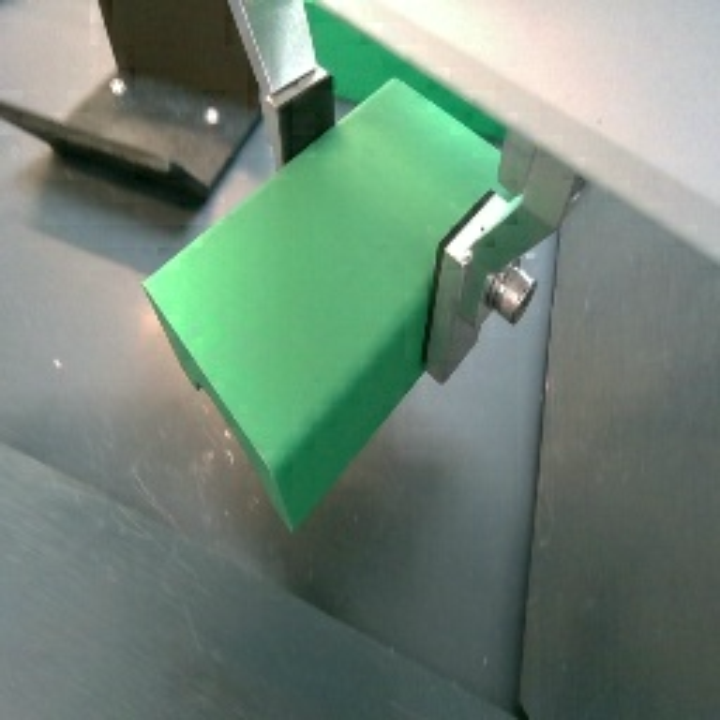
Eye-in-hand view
depth diff the point at (189,26) - the block @ (327,285) ... 163 mm.
straight-line distance the block @ (327,285) to the point at (293,111) ... 52 mm.
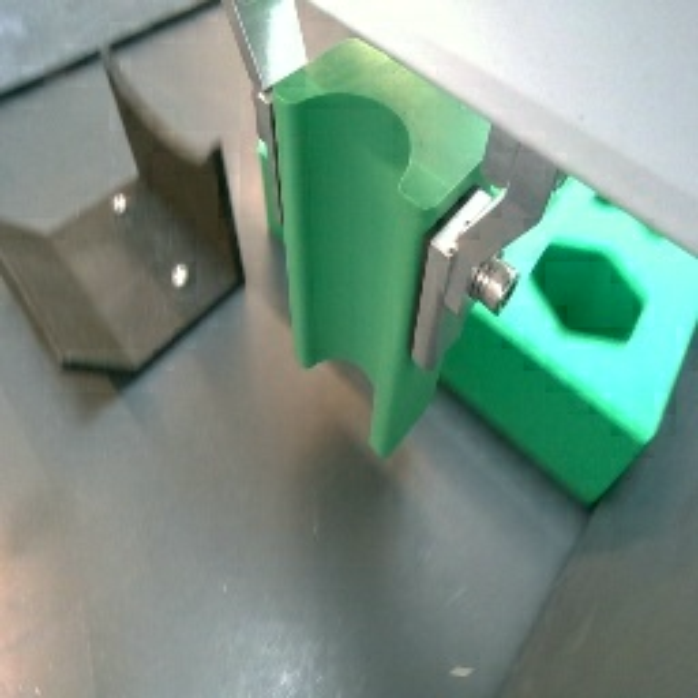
depth diff the point at (132,192) - the point at (246,535) ... 107 mm.
straight-line distance the fixture @ (124,249) to the board @ (584,342) ... 269 mm.
